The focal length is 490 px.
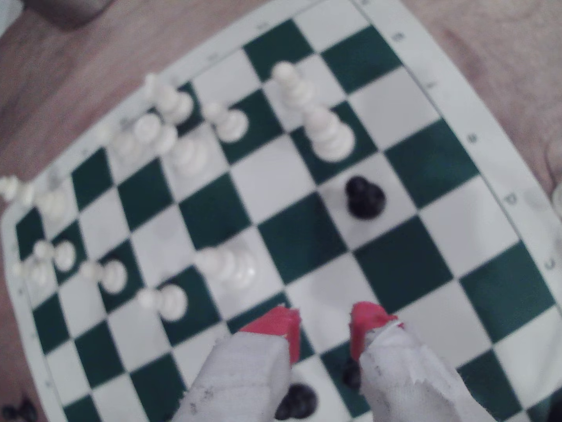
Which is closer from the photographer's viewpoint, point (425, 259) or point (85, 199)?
point (425, 259)

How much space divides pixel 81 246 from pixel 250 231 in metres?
0.126

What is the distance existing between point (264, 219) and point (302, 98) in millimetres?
66

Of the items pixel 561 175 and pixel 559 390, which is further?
pixel 561 175

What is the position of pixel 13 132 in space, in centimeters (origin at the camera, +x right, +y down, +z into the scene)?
(-24.7, -7.3, 36.8)

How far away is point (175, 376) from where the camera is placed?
0.245 metres

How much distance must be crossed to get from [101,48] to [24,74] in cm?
11.8

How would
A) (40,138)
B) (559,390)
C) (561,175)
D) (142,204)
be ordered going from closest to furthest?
(559,390) → (561,175) → (142,204) → (40,138)

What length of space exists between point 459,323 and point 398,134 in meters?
0.099

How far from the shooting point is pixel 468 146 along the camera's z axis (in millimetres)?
221

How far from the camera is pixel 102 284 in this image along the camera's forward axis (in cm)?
27.9

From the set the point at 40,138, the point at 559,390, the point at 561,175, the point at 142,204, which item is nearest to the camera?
the point at 559,390

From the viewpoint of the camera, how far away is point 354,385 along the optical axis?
18.3 centimetres

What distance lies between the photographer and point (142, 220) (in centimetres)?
28.0

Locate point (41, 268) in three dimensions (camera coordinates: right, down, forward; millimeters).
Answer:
(-169, 39, 295)

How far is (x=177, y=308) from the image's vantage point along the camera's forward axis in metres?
0.249

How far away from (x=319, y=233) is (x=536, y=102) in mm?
134

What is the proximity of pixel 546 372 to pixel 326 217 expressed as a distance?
13.4 centimetres

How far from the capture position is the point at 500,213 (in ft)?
0.678

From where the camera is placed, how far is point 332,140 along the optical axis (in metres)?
0.231

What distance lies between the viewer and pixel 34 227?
0.319 metres

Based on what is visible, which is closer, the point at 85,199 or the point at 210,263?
the point at 210,263

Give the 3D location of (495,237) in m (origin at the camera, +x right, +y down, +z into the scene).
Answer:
(0.099, 0.012, 0.205)
